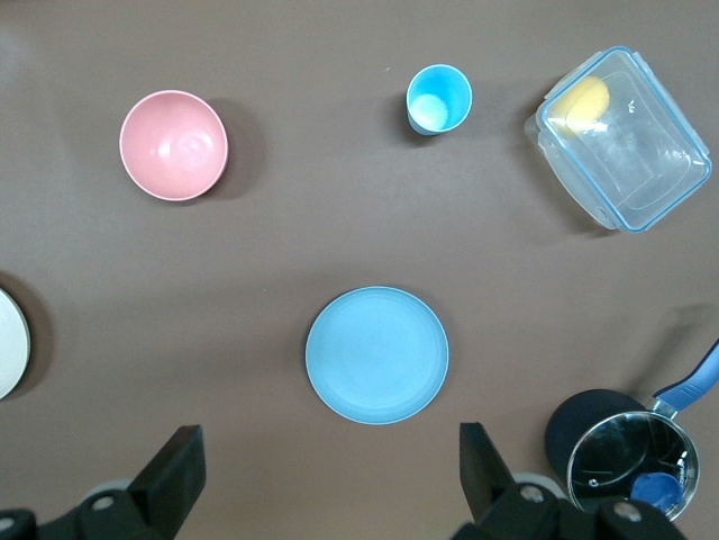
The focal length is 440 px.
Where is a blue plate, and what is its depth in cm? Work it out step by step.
Pixel: (378, 348)
Edges: (306, 354), (447, 354)
Size in pixels = 447 - 306 = 141 px
Real size ~ 20.0 cm
Depth = focal length * real size / size in pixels = 440 * 20.0 / 141 = 62.4 cm
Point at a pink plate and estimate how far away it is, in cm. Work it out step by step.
Pixel: (173, 137)
Edges: (156, 94), (190, 197)
Size in pixels = sqrt((190 - 156)**2 + (197 - 94)**2) = 108 px
Real size ~ 13.2 cm
Depth = focal length * real size / size in pixels = 440 * 13.2 / 108 = 53.8 cm
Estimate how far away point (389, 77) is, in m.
0.577
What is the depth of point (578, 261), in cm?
60.8
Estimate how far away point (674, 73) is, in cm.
57.4
